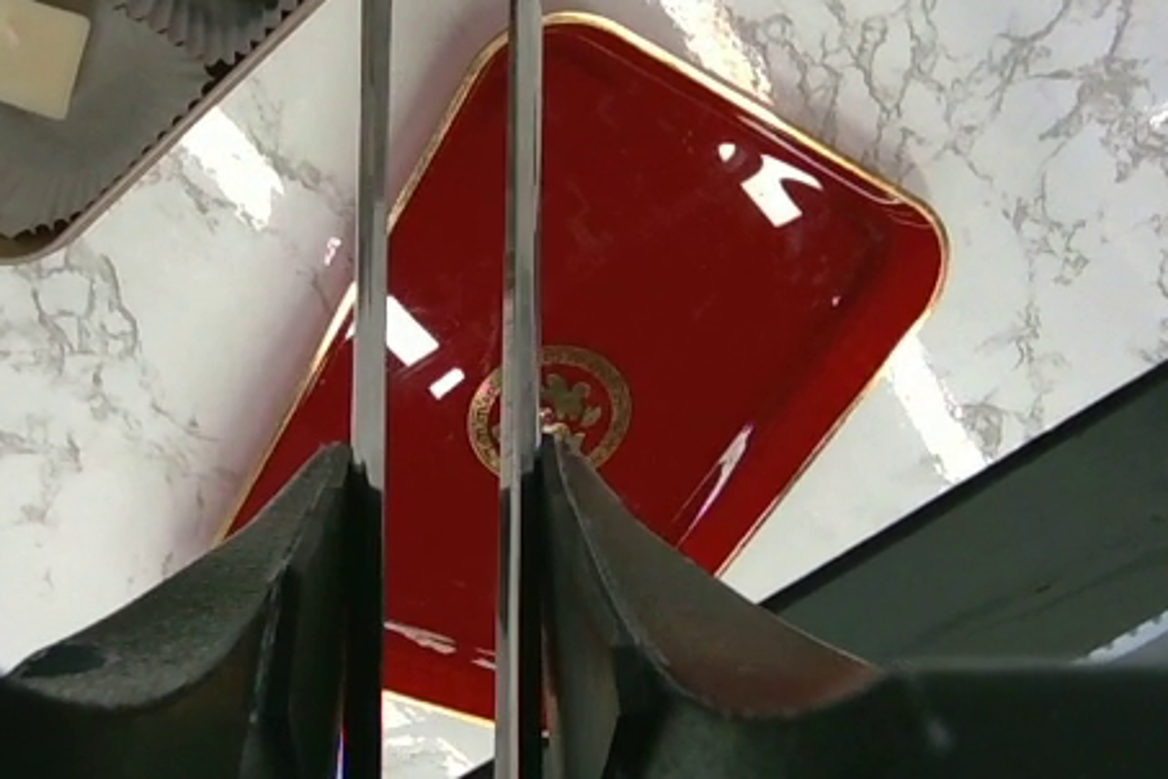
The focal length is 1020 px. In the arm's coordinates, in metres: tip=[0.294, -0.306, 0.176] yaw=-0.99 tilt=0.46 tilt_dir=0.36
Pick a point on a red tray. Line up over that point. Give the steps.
Red tray: at (736, 277)
Going straight down, the gripper lands at: (391, 167)
Gap right in the image ~ 0.108 m
Gap up in the image ~ -0.041 m
Image right, in the arm's axes = (cos(yaw), sin(yaw)) = (cos(-0.99), sin(-0.99)) = (0.549, -0.836)
Image up, in the arm's axes = (-sin(yaw), cos(yaw)) = (0.836, 0.549)
Move = gap right * image right + gap up * image up = 0.108 * (0.549, -0.836) + (-0.041) * (0.836, 0.549) = (0.025, -0.113) m
Goal = tip + move = (0.294, -0.306) + (0.025, -0.113) = (0.319, -0.419) m
Distance to move = sqrt(0.025**2 + (-0.113)**2) = 0.116 m
Lined up before moving (within 0.02 m)? 0.116 >= 0.02, so no
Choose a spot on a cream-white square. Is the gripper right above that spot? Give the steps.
Cream-white square: at (24, 45)
Going straight down, the gripper lands at: (391, 167)
Gap right in the image ~ -0.092 m
Gap up in the image ~ 0.041 m
Image right, in the arm's axes = (cos(yaw), sin(yaw)) = (cos(-0.99), sin(-0.99)) = (0.549, -0.836)
Image up, in the arm's axes = (-sin(yaw), cos(yaw)) = (0.836, 0.549)
Move = gap right * image right + gap up * image up = -0.092 * (0.549, -0.836) + 0.041 * (0.836, 0.549) = (-0.016, 0.099) m
Goal = tip + move = (0.294, -0.306) + (-0.016, 0.099) = (0.278, -0.207) m
Distance to move = sqrt((-0.016)**2 + 0.099**2) = 0.100 m
Lined up (within 0.02 m)? 0.100 >= 0.02, so no
